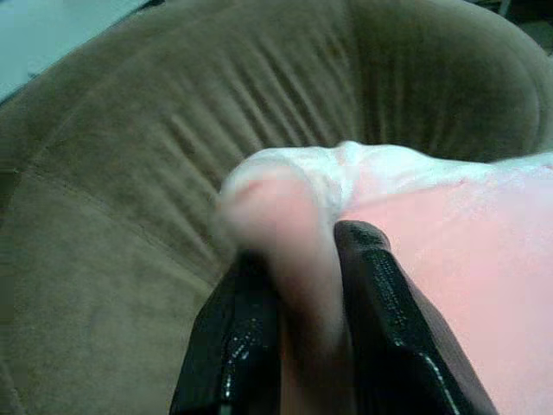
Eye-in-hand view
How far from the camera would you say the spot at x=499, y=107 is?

533 mm from the camera.

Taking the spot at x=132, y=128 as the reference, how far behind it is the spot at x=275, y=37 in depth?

99 mm.

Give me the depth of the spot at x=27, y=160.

I'd estimate 344 mm.

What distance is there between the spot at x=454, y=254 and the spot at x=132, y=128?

Looks like 374 mm.

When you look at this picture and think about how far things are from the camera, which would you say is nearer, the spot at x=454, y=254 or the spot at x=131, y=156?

It's the spot at x=454, y=254.

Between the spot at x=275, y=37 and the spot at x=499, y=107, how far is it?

Around 352 mm, point to point.

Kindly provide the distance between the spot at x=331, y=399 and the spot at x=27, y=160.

About 380 mm apart.

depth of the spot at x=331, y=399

The spot at x=331, y=399 sits about 73 mm away.

